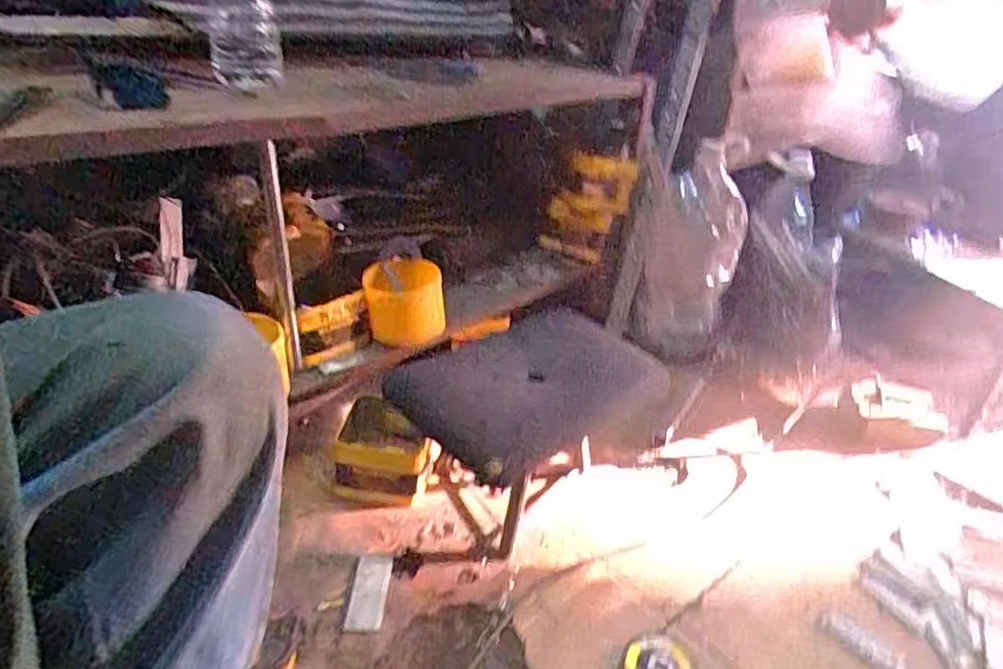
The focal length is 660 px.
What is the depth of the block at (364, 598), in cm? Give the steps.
Edge pixels: (376, 555), (360, 633)
Physical size ~ 9.2 cm
Apparent size = sqrt((376 - 360)**2 + (633 - 555)**2) = 80 px
Distance from the camera = focal length * physical size / apparent size = 660 * 9.2 / 80 = 75.9 cm
